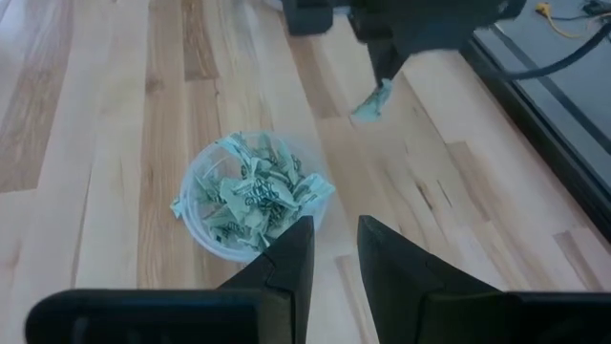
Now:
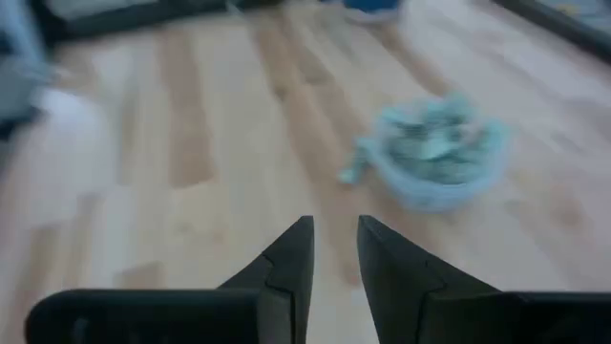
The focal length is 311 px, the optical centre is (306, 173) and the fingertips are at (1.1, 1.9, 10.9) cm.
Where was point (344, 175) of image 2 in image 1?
[177, 205]
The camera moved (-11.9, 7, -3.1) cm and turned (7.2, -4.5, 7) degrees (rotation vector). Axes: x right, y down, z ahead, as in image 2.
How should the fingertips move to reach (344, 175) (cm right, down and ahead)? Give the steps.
Same point in image 1: (177, 205)
Lens distortion: small
Corrected for the turn = (177, 205) rotated by (-7.2, 4.5, -7) degrees = (209, 258)
Parallax in x = 209 − 344 = -135 px
Pixels from centre = 209 − 306 = -97 px
Depth = (focal length × move right − pixels from centre × move ahead) / parallax = (311 × (-11.9) − (-97) × (-3.1)) / (-135) = (-3700.9 − 300.7) / (-135) = -4001.6 / (-135) = 29.6 cm
Right of the camera = (x − centre x) × depth / focal length = (344 − 306) × 29.6 / 311 = 3.6 cm
Down from the camera = (y − centre y) × depth / focal length = (175 − 173) × 29.6 / 311 = 0.2 cm
Offset = (right, down, depth) − fingertips = (3.6, 0.2, 29.6) − (1.1, 1.9, 10.9) = (2.5, -1.7, 18.7) cm
Would closing now pinch that exact spot? no
